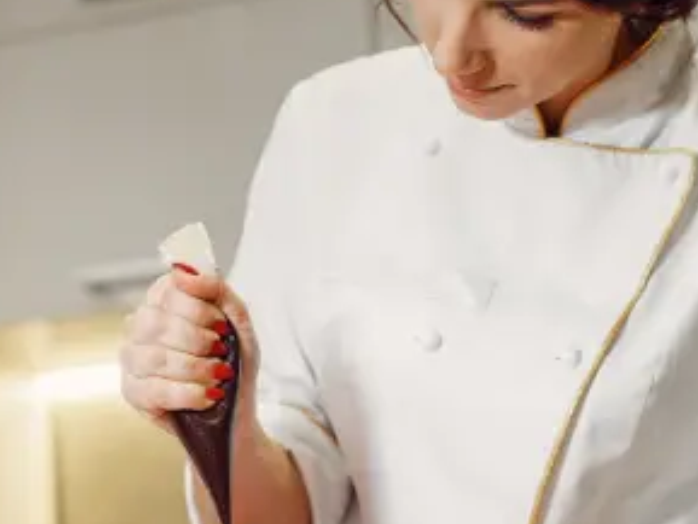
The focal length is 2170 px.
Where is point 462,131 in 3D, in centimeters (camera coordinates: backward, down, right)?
(-125, -7, 6)

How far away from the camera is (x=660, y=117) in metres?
1.20

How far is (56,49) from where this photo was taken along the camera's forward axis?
231 centimetres

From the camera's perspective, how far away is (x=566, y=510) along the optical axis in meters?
1.16

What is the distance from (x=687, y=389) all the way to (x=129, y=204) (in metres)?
1.15

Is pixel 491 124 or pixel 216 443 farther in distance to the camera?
pixel 491 124

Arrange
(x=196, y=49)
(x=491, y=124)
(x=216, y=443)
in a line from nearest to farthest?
(x=216, y=443) → (x=491, y=124) → (x=196, y=49)

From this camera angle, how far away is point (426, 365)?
46.9 inches

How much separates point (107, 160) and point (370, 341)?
1098 millimetres

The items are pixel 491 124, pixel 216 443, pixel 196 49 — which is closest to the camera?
pixel 216 443

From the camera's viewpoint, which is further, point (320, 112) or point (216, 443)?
point (320, 112)

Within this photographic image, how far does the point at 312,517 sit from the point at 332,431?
57 millimetres

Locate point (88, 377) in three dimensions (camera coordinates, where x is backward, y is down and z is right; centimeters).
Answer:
(-253, 14, -30)

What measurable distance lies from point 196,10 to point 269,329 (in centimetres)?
104

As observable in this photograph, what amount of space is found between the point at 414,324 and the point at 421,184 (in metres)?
0.09

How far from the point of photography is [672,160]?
119 centimetres

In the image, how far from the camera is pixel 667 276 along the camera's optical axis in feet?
3.86

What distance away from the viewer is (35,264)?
2.28 meters

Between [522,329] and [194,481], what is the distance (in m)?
0.20

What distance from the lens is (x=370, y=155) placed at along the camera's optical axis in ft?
4.18

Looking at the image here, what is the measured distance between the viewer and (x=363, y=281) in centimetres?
123

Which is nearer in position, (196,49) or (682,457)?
(682,457)

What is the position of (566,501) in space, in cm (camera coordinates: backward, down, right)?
(-116, 13, 12)
